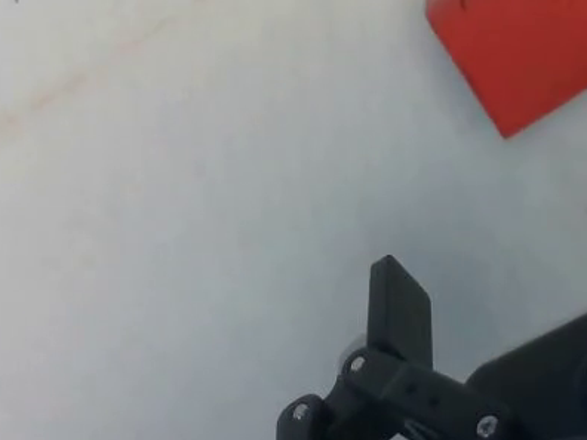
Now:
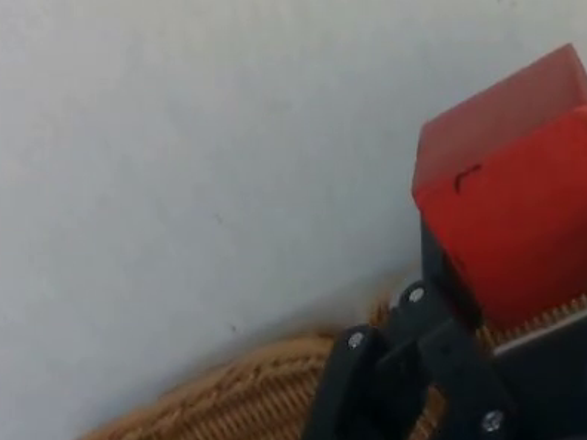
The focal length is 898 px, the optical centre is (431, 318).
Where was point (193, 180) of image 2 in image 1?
[265, 400]
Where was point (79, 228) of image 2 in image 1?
out of view
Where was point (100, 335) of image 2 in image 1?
out of view
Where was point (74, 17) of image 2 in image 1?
[131, 260]
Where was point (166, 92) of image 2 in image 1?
[233, 323]
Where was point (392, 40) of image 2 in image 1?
[472, 259]
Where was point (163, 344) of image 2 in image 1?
out of view
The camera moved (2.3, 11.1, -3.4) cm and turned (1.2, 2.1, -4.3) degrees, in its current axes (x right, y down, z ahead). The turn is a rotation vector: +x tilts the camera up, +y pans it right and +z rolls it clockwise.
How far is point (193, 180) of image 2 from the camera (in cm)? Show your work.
Same point in image 1: (265, 400)
Lens distortion: small
Corrected for the turn = (265, 400) rotated by (-1.2, -2.1, 4.3) degrees = (224, 406)
Shift in y = 406 - 180 = 226 px
Pixels from centre = 406 - 318 = 88 px
Depth = (focal length * move down - pixels from centre * move ahead) / shift = (898 * 11.1 - 88 * (-3.4)) / 226 = (9967.8 - (-299.2)) / 226 = 10267 / 226 = 45.4 cm
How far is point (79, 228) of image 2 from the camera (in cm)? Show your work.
Same point in image 1: out of view, so can't triangulate
Depth: about 47.5 cm
